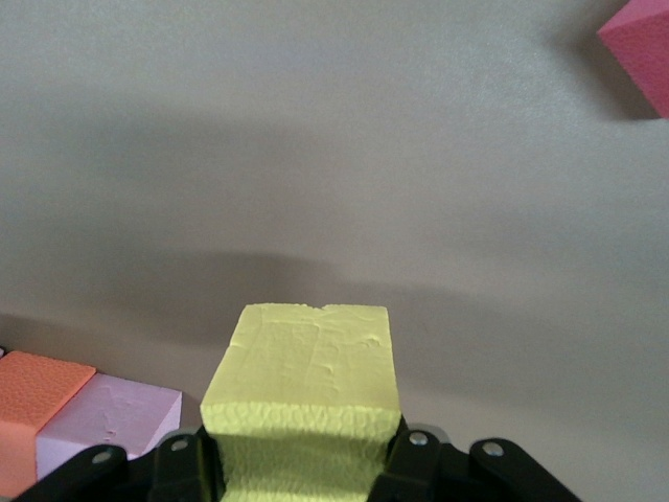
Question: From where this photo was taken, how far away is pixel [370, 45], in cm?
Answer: 20.8

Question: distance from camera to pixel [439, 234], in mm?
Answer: 241

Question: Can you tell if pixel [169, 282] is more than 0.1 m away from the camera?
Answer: yes

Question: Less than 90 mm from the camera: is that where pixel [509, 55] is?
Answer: no

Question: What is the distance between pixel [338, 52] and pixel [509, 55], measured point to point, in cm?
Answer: 8.8

